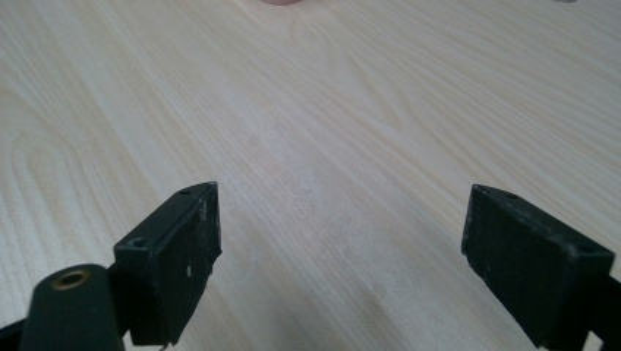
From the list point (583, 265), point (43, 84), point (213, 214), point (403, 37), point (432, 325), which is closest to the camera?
point (583, 265)

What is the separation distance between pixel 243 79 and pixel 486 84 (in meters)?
0.164

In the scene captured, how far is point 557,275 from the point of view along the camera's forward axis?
0.067 m

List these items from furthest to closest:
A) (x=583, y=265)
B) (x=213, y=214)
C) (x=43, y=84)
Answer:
(x=43, y=84) > (x=213, y=214) > (x=583, y=265)

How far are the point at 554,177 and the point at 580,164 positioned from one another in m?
0.024

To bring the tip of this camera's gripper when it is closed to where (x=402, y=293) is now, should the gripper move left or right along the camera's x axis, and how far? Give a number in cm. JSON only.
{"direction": "right", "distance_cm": 3.0}

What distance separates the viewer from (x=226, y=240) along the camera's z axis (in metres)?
0.139

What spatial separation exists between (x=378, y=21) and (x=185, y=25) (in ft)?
0.463

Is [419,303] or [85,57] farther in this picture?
[85,57]

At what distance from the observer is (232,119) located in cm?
17.5

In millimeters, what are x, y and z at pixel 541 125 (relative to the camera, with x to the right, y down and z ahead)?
(148, -32, 202)

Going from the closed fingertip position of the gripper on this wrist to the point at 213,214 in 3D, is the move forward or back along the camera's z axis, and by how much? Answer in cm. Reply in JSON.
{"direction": "back", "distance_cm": 2.1}

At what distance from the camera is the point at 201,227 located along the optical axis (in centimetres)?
8.2

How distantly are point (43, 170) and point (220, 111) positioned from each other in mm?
86

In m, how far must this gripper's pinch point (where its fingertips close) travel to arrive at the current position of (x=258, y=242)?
0.048

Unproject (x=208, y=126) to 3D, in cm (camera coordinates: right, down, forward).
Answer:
(-5.4, -2.6, 17.1)

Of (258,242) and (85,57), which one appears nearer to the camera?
(258,242)

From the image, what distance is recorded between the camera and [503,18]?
0.880ft

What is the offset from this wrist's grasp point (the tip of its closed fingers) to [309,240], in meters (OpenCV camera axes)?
(-0.009, 0.023, 0.031)

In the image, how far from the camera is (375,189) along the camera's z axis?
0.161m

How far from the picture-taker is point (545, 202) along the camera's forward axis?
16.9cm

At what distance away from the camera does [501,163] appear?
180 millimetres

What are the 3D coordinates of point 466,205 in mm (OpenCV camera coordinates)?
(80, 16, 162)

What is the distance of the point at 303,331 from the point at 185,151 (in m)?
0.102

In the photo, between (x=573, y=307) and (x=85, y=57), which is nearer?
(x=573, y=307)

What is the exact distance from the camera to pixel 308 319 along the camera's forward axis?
0.411 ft

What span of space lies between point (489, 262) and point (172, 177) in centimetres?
13.4
